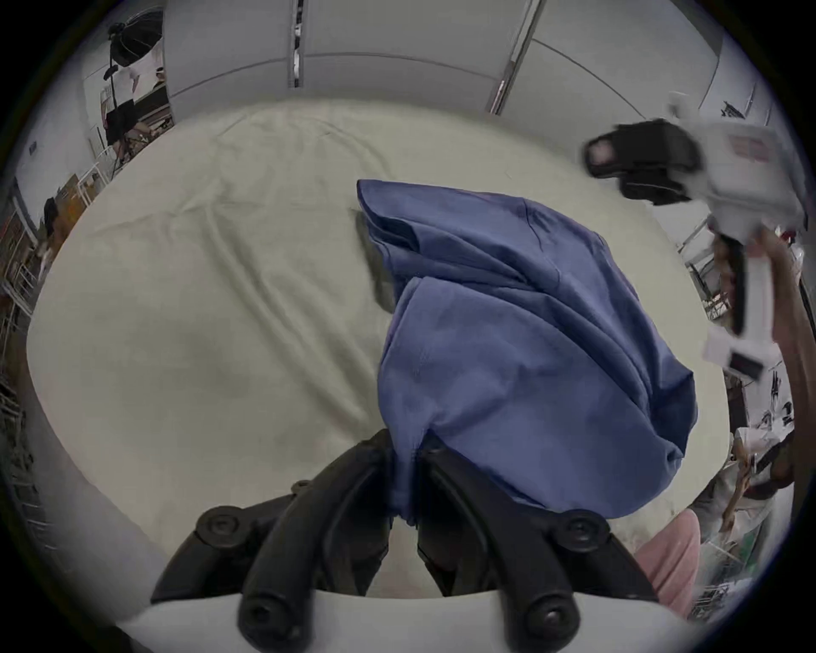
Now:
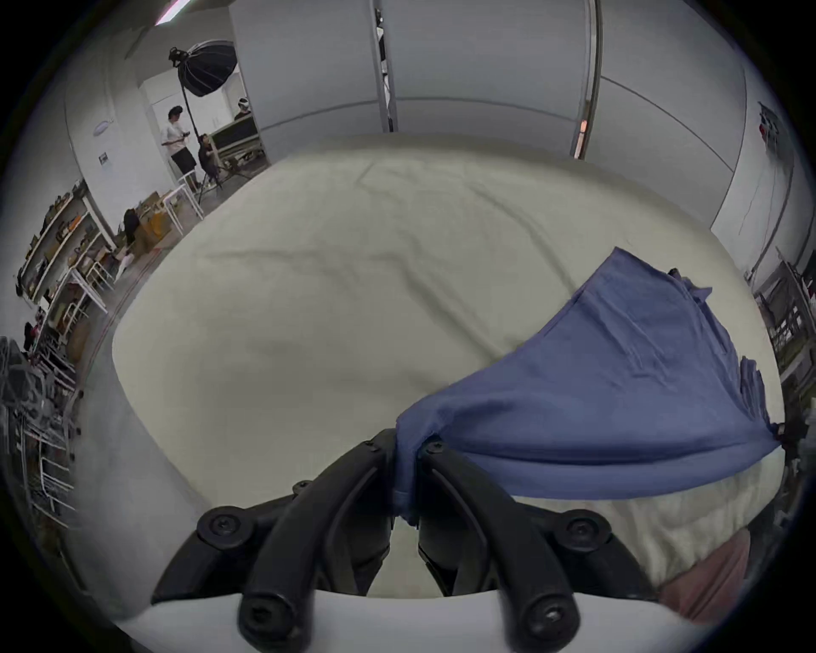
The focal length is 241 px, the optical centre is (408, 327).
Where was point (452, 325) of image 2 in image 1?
[223, 273]
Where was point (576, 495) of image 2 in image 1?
hidden
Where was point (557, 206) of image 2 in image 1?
[420, 140]
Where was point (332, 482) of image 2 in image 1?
on the gripper
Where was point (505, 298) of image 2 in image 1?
[292, 235]
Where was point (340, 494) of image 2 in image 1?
on the gripper
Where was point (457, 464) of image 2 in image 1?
on the gripper
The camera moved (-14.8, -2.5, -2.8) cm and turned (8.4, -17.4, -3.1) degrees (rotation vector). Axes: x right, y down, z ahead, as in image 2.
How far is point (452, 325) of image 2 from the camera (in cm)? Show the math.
In image 1: (223, 273)
Lens distortion: too large to triangulate
Depth ~ 24.4 cm
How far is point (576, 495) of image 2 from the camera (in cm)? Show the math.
In image 1: hidden, so can't triangulate
Depth ~ 13.4 cm
